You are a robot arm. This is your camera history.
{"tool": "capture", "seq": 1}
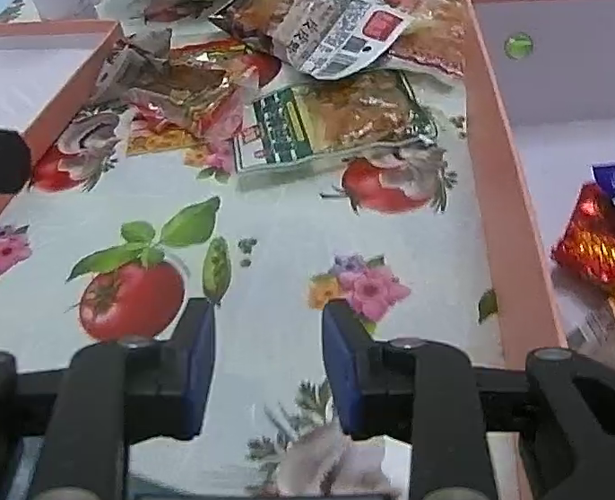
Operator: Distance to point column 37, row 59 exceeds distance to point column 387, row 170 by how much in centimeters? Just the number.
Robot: 17.2
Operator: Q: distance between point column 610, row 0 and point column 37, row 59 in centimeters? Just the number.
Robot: 54.7
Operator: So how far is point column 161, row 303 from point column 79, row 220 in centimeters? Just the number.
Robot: 11.3
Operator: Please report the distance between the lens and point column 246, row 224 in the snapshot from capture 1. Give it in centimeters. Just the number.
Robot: 44.1
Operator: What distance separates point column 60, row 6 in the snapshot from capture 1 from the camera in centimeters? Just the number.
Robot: 61.6
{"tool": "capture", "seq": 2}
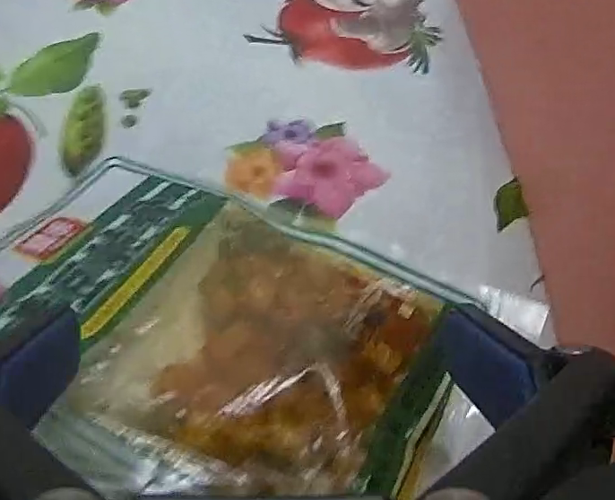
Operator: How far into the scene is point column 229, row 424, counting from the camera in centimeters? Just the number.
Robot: 18.3
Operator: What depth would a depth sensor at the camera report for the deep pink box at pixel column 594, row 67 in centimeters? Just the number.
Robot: 16.8
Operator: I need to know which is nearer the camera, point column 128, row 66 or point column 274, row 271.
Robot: point column 274, row 271
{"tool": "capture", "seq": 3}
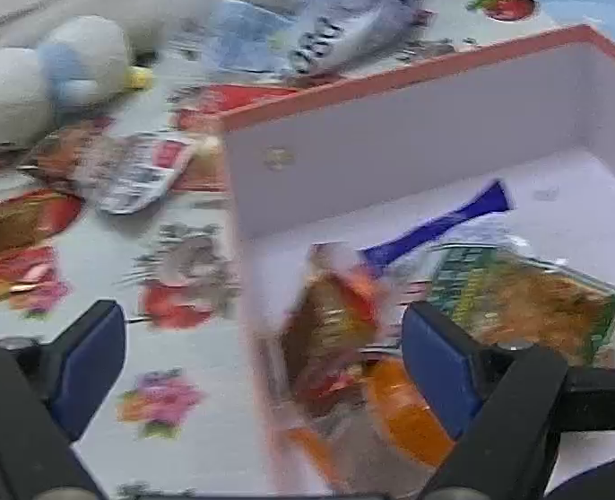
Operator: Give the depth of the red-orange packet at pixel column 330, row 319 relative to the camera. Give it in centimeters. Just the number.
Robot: 39.9
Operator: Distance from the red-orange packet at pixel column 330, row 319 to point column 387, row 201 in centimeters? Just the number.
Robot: 17.2
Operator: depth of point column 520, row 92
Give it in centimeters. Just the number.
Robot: 50.1
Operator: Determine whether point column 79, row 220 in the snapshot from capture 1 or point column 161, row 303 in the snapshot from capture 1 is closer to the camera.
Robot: point column 161, row 303 in the snapshot from capture 1
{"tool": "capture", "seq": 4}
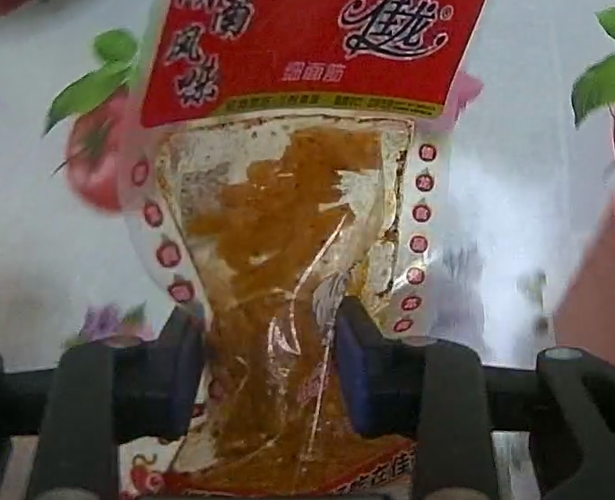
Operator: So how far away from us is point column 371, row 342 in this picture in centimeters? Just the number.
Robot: 11.0
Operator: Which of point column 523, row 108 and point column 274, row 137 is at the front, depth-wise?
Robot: point column 274, row 137
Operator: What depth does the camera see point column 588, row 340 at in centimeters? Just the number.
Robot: 18.6
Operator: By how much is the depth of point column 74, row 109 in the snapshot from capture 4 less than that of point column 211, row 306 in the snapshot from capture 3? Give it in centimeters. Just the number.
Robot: 17.4
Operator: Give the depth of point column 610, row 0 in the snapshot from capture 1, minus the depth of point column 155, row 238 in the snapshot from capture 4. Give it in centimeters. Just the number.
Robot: 25.5
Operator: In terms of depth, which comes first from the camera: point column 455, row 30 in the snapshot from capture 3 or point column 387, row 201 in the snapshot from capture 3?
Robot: point column 387, row 201 in the snapshot from capture 3
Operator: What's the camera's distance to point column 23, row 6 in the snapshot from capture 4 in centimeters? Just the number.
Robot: 35.6
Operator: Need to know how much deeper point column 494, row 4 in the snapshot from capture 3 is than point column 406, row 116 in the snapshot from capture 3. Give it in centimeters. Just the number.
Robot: 26.6
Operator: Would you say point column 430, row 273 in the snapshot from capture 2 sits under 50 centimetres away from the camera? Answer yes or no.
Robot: yes
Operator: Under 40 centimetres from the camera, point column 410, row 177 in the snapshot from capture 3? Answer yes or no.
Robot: no
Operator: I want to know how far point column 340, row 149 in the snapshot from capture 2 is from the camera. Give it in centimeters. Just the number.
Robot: 25.2
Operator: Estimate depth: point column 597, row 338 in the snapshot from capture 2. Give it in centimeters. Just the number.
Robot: 17.2
